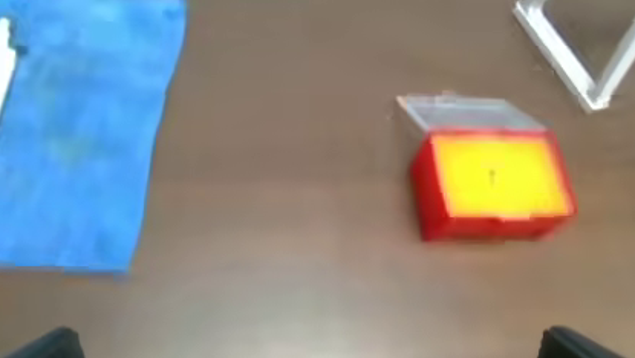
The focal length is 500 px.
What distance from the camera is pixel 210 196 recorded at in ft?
1.440

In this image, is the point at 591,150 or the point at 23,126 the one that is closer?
the point at 23,126

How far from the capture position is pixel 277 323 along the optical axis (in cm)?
39.9

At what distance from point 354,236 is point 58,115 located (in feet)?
0.953

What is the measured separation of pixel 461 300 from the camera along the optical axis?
438 millimetres

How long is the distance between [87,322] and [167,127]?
0.186 meters

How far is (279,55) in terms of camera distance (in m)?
0.531

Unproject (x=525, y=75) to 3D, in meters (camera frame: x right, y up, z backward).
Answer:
(0.243, 0.121, -0.587)

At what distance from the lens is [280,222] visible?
1.445 ft

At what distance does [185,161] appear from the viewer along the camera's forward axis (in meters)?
0.451

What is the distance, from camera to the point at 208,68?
0.506 metres

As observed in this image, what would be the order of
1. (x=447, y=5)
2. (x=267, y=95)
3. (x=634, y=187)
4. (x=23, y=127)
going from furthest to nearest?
(x=447, y=5) → (x=634, y=187) → (x=267, y=95) → (x=23, y=127)

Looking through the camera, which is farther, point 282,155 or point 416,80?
point 416,80

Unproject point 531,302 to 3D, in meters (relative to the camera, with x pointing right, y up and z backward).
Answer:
(0.191, -0.110, -0.451)

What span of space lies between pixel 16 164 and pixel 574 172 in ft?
1.782

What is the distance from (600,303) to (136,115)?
0.463m

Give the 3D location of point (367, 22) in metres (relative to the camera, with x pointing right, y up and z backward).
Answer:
(0.058, 0.183, -0.579)

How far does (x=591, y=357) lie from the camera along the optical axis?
0.079 meters

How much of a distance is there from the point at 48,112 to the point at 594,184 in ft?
1.795

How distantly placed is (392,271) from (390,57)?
0.250 meters

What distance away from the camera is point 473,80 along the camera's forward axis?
0.568 metres

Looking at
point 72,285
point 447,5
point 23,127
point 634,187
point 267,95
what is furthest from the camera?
point 447,5

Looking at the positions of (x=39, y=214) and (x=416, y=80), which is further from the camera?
(x=416, y=80)
